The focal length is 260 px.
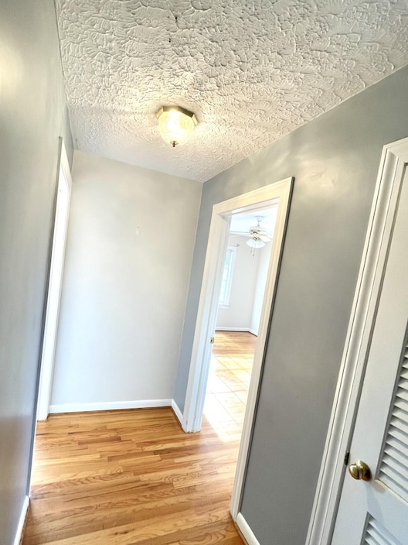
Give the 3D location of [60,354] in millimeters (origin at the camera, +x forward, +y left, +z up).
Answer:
(2213, 1288, -745)

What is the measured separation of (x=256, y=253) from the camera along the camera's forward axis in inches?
273

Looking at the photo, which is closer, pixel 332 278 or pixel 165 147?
pixel 332 278

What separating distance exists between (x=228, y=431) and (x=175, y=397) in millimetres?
604

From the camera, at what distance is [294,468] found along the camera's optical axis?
119 cm

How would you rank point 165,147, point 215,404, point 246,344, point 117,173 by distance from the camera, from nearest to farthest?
point 165,147 < point 117,173 < point 215,404 < point 246,344

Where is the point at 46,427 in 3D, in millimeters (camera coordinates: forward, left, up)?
(2041, 1329, -1312)

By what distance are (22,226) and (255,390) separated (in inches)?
54.2

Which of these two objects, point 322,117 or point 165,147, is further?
point 165,147

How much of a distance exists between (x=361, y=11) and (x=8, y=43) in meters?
0.97

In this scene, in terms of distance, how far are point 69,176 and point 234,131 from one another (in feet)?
3.92

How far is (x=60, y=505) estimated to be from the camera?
141cm

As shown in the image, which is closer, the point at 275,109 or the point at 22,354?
the point at 22,354

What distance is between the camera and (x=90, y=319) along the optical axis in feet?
7.53

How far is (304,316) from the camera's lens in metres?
1.26

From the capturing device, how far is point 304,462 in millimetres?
1147

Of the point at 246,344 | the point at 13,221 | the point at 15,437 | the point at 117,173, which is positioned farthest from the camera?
the point at 246,344

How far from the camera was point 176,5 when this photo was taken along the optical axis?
0.86 meters

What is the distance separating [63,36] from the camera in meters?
1.01

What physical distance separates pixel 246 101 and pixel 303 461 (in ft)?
5.55

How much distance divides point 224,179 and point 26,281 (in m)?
1.72

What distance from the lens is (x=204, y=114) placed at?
1.43m

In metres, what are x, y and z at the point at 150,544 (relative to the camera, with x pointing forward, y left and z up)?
(1.29, 0.29, -1.46)
